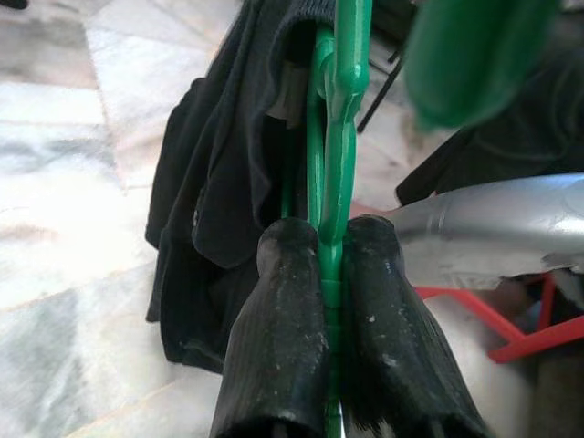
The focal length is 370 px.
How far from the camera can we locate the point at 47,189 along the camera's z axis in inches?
31.58

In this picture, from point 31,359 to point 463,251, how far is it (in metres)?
0.74

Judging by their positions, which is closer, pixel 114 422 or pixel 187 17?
pixel 114 422

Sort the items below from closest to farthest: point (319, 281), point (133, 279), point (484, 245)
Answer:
point (319, 281)
point (484, 245)
point (133, 279)

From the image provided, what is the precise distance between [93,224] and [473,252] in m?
0.76

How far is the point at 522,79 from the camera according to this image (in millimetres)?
124

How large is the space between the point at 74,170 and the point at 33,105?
0.20 meters

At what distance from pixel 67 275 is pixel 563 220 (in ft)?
2.69

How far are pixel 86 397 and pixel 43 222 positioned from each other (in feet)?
1.21

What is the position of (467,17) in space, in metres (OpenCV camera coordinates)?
(0.049, -0.058, 0.102)

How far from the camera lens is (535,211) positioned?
32.6 centimetres

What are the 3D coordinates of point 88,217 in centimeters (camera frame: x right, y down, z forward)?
(-45.2, -1.3, 80.6)

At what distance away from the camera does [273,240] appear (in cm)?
7.9

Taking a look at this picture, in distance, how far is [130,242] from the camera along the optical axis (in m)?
0.81

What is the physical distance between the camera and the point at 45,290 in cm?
71.7

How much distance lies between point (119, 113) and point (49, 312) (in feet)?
1.68

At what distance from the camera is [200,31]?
1154mm

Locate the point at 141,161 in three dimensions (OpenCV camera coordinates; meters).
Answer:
(-0.375, -0.152, 0.904)

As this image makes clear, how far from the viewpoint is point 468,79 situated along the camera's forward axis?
0.346 ft

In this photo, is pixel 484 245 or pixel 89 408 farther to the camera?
pixel 89 408

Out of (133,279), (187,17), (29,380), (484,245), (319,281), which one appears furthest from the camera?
(187,17)

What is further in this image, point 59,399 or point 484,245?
point 59,399

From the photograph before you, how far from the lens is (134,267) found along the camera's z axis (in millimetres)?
793
